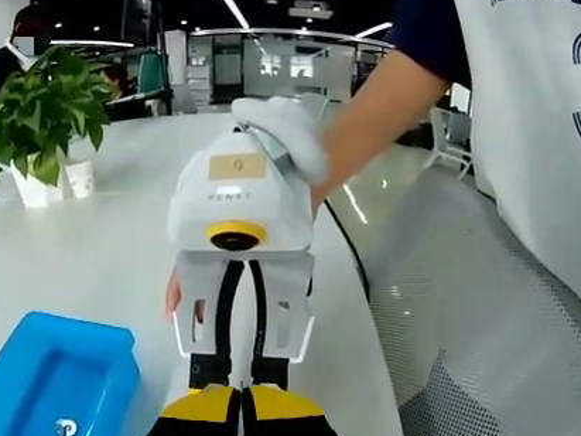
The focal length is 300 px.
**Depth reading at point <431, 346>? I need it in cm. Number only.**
25.5

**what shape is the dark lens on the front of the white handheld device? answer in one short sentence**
it looks like a rounded oval.

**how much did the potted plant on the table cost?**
i can't tell what the plant cost from a photo.

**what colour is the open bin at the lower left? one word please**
blue

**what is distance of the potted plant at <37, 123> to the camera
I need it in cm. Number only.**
33.5

